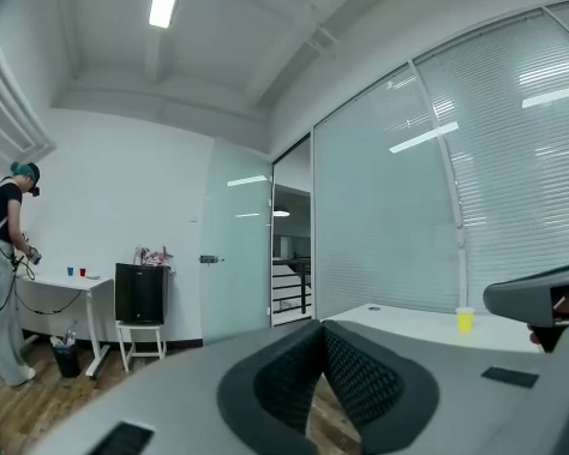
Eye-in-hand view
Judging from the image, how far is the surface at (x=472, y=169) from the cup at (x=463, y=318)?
About 2.3 ft.
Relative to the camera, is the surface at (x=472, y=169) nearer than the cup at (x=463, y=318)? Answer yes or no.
No.
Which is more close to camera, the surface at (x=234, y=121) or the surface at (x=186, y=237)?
The surface at (x=186, y=237).
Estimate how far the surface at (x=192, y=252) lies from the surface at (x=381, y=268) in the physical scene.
About 5.9 ft.
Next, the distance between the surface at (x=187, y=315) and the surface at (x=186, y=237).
About 2.7 ft.
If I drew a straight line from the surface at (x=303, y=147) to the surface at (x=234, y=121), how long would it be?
About 3.8 ft.
